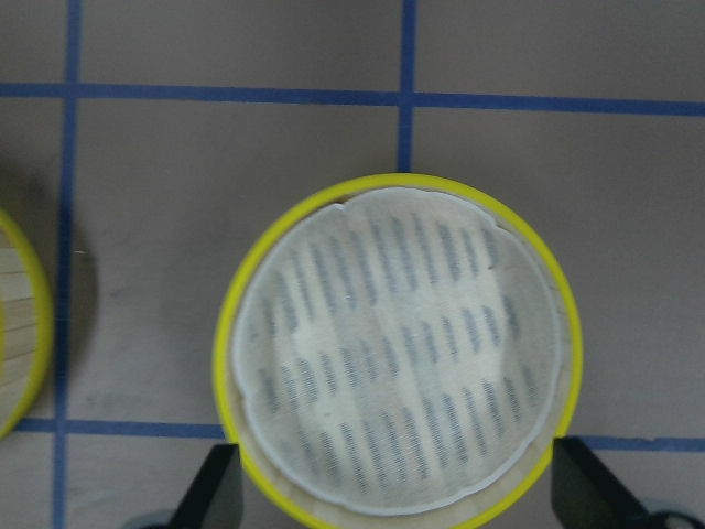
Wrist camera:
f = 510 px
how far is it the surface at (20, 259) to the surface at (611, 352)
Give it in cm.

It's about 41.3 centimetres.

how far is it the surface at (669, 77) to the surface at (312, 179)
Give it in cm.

It's about 25.9 centimetres.

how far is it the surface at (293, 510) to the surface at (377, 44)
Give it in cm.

It's about 31.2 centimetres.

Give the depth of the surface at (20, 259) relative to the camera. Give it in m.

Depth: 0.342 metres.

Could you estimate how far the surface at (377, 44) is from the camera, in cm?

35.4 centimetres or so.

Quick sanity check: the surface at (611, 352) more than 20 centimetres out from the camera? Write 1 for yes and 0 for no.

1

